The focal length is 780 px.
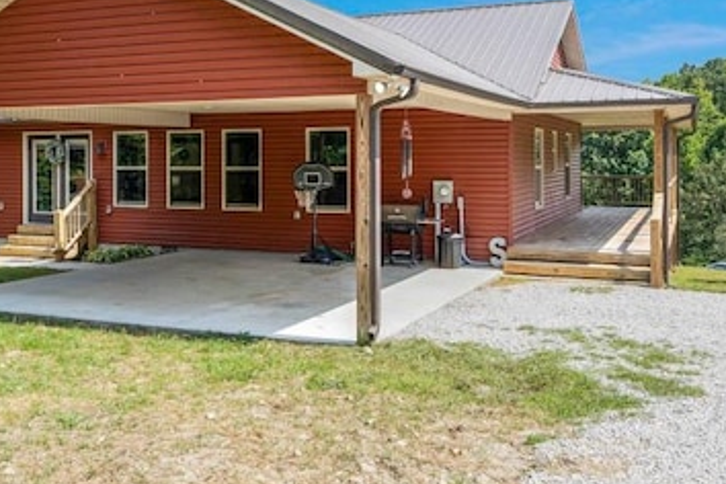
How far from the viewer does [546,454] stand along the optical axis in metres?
4.55

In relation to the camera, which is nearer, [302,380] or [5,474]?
[5,474]

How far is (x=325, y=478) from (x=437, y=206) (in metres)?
8.23

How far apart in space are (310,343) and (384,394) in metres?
1.67

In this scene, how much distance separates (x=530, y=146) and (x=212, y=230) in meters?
5.76

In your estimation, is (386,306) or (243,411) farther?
(386,306)

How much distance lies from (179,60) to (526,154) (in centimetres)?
723

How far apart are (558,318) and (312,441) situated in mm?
4384

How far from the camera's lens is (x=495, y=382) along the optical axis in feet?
19.6

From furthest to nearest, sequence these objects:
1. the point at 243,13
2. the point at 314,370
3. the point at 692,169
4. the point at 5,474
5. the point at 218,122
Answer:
the point at 692,169, the point at 218,122, the point at 243,13, the point at 314,370, the point at 5,474

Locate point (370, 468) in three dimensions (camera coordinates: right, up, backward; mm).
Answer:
(32, -1204, -4320)

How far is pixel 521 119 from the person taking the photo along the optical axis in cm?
1280

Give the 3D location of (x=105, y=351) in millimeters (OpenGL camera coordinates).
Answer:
(-2246, -948, -6795)

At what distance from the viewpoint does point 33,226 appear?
14.3 meters

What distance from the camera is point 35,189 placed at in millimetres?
14703

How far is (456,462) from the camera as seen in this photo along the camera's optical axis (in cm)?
442

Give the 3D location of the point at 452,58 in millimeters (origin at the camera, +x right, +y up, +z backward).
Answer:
(1512, 3129, -13108)

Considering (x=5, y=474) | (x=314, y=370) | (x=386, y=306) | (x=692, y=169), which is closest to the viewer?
(x=5, y=474)

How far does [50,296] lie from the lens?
950 centimetres

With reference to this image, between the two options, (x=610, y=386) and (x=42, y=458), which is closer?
(x=42, y=458)

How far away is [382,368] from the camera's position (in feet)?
20.7

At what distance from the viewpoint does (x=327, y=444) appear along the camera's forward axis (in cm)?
467

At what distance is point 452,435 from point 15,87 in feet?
21.3
